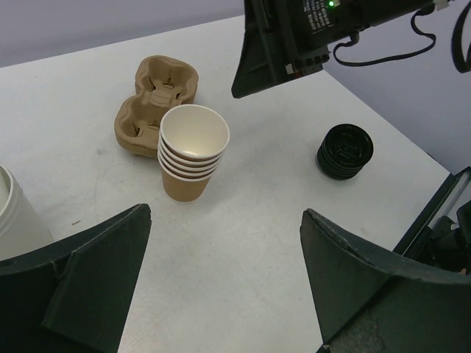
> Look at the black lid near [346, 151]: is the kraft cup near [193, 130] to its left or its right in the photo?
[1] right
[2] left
2
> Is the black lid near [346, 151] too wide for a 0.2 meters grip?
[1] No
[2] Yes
1
